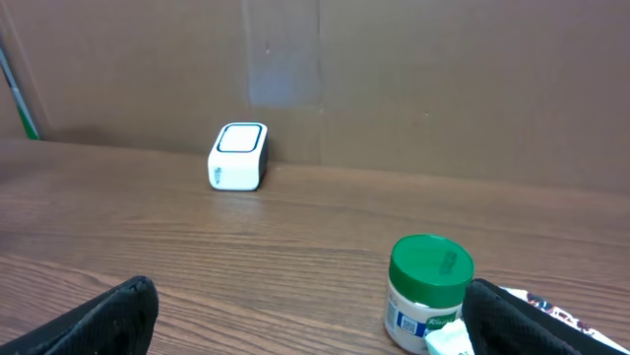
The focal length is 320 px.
Determine if the green-lidded jar at x=431, y=264 is positioned left of the end effector.
A: Yes
B: No
-> B
How far should I advance the hand so its fingertips are level with the green-lidded jar at x=431, y=264?
A: 204 millimetres
B: 132 millimetres
C: 86 millimetres
D: 56 millimetres
-> B
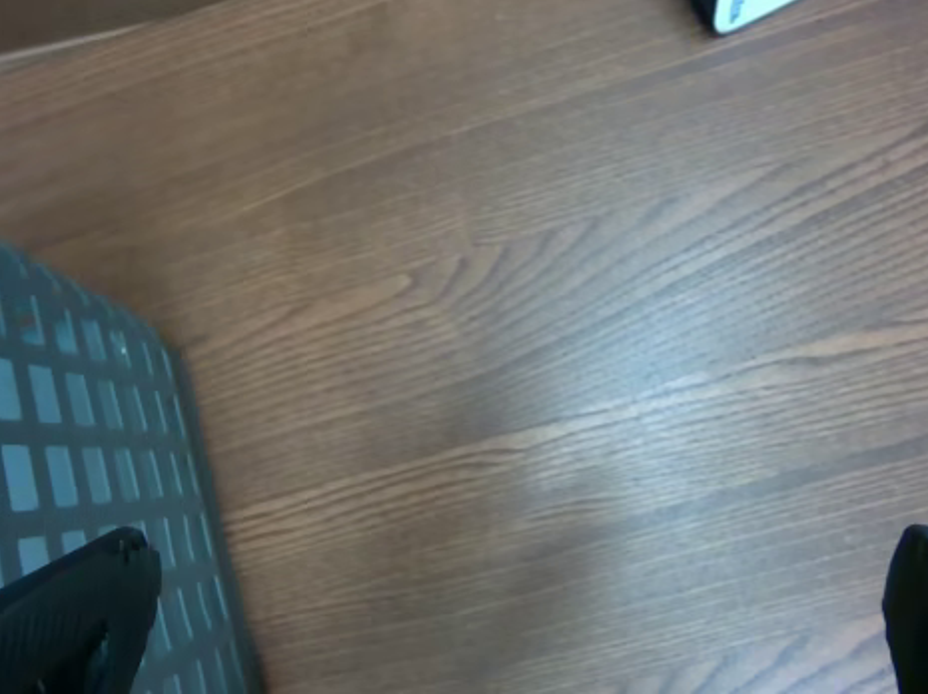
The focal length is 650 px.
Determine if the white barcode scanner at x=731, y=8 is positioned left of the end effector.
A: No
B: Yes
-> A
How far should I advance the hand so its fingertips are level with the white barcode scanner at x=731, y=8?
A: 284 millimetres
B: 406 millimetres
-> B
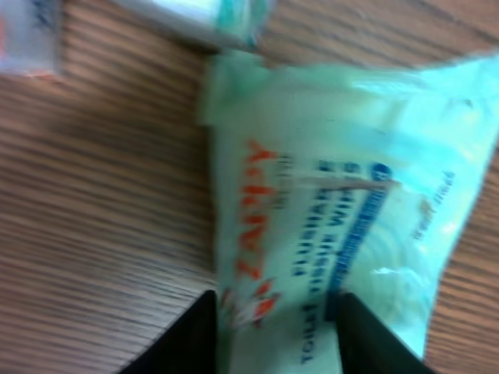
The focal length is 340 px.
Determine if the teal packet at x=353, y=147 is positioned left of the end effector.
A: No
B: Yes
-> A
How far should I advance the hand so its fingertips are level with the teal packet at x=353, y=147?
-> 15 millimetres
